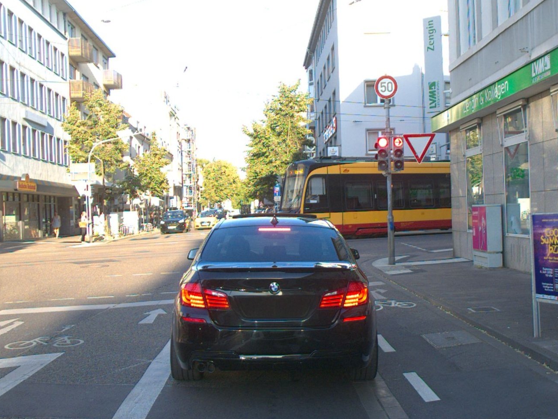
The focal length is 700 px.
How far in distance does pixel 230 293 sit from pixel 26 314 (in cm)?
630

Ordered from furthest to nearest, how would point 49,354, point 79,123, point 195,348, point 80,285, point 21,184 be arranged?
point 79,123 > point 21,184 > point 80,285 > point 49,354 > point 195,348

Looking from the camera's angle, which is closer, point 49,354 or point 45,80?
point 49,354

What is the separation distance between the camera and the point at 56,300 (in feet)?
40.6

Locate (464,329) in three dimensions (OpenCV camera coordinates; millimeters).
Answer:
(2252, 1379, 8418)

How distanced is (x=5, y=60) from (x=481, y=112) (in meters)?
32.2

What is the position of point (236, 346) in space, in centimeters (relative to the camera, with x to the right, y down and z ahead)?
(-33, 104, 554)

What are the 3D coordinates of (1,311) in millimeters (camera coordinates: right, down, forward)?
(-4437, 1547, 11258)

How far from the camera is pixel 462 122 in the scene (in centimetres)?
1711

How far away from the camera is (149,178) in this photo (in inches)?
2590

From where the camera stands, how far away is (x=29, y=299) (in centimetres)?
1269

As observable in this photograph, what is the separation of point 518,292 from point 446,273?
11.8ft

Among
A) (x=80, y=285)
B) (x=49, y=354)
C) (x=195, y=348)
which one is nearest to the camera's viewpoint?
(x=195, y=348)

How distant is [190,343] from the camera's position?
545 centimetres

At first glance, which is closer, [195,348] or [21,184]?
[195,348]

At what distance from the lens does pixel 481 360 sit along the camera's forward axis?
22.5ft

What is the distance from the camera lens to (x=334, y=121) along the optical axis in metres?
49.5

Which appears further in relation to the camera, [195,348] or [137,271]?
[137,271]

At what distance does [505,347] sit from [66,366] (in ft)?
14.9

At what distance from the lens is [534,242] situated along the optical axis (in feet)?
23.9

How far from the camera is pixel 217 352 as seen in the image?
5477 millimetres

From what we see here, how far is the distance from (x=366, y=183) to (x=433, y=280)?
2095cm

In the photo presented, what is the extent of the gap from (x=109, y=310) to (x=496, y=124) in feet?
30.4
